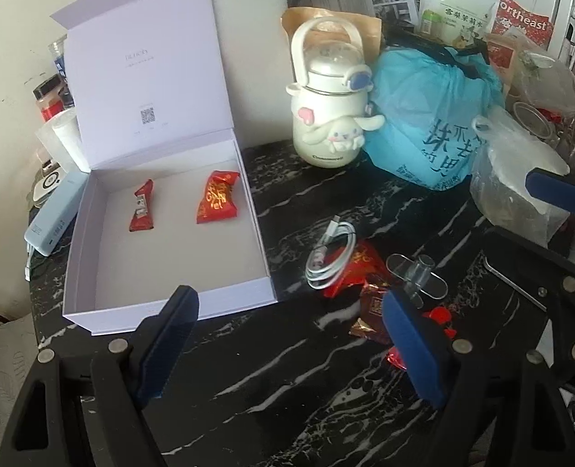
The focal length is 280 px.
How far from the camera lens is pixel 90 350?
244 millimetres

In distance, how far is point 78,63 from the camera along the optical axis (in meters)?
0.255

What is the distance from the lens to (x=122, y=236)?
1.072ft

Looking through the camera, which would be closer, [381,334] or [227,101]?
[381,334]

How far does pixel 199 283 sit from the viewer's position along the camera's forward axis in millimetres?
292

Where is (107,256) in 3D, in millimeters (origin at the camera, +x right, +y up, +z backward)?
(-234, -34, -310)

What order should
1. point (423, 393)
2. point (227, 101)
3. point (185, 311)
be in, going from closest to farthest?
point (423, 393) < point (185, 311) < point (227, 101)

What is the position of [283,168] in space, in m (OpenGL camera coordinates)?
(-0.005, 0.091, -0.386)

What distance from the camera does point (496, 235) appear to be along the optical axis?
0.314ft

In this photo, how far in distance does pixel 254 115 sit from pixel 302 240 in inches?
7.58

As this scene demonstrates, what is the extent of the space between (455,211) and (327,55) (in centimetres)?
26.2

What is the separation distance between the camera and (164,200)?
356 mm

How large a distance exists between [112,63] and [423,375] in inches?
17.21

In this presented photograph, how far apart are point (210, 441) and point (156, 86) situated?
0.411 metres

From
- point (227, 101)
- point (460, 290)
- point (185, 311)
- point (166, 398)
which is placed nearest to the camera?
point (185, 311)

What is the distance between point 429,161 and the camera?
300mm

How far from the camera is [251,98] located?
0.354 meters

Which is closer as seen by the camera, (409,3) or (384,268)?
(384,268)

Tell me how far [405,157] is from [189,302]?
317mm

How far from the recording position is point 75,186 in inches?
13.77

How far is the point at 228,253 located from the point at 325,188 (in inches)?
5.97

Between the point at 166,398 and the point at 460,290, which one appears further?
the point at 460,290

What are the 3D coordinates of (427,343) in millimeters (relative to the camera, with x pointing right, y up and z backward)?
(44, -36, -76)
